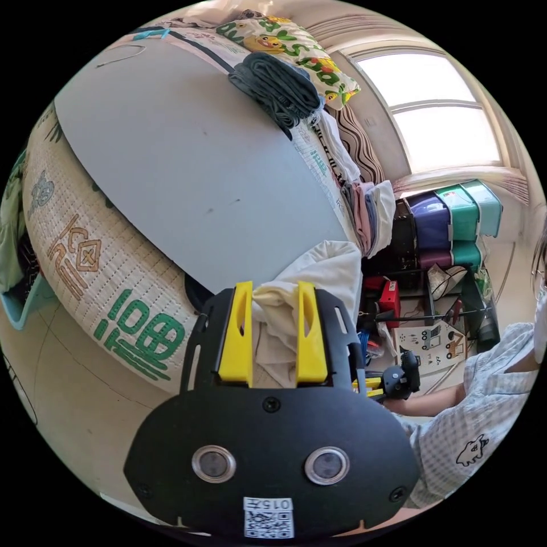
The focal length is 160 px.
### From where the camera stands, is the point at (337, 147) or the point at (414, 235) closer?
the point at (337, 147)

### The point at (173, 158) and the point at (362, 334): which of them is farther from the lens?
That's the point at (362, 334).

### Please tell me the depth of the point at (367, 318) as seen from the camera.
That's 48.0 in.

